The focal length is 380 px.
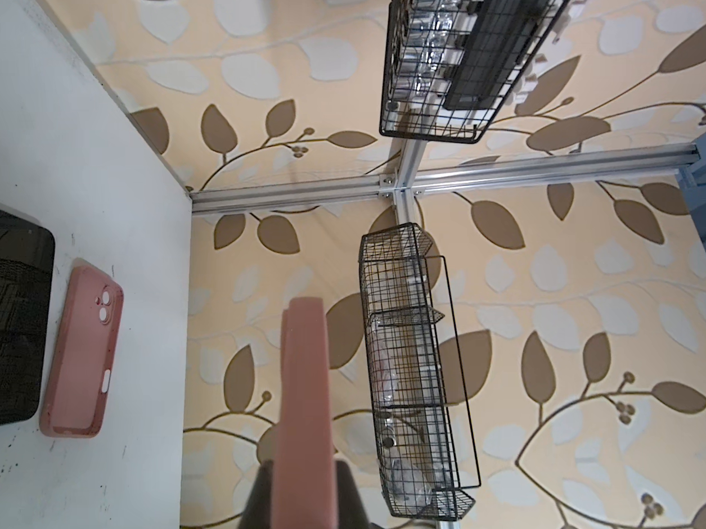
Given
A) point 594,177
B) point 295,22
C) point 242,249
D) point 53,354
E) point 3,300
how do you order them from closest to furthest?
point 3,300
point 53,354
point 295,22
point 242,249
point 594,177

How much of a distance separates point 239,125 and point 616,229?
70.5 centimetres

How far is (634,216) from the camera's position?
0.78 metres

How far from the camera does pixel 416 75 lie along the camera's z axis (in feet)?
0.96

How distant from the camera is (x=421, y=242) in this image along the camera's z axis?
73.0cm

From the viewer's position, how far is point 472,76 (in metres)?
0.30

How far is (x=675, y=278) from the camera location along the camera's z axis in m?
0.75

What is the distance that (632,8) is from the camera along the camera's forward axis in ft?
1.59

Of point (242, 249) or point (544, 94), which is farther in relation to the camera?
point (242, 249)

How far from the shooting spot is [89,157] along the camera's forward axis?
377mm

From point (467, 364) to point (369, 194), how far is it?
1.120ft

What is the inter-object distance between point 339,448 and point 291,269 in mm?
311

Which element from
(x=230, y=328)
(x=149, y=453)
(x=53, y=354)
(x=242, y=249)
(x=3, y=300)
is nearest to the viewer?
(x=3, y=300)

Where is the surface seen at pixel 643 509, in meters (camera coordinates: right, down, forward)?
(0.434, 0.349, 0.628)

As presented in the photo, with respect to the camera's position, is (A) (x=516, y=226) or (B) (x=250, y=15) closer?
(B) (x=250, y=15)

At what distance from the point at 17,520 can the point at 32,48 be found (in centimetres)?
37.2

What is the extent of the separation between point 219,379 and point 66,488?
349mm

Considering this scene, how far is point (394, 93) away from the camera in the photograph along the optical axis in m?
0.31

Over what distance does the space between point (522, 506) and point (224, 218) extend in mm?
696

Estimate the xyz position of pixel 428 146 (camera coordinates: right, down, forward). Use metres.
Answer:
(0.127, -0.192, 0.685)

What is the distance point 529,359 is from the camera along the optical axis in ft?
2.25

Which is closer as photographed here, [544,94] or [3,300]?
[3,300]

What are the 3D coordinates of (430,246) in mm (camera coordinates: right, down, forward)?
(140, -31, 738)
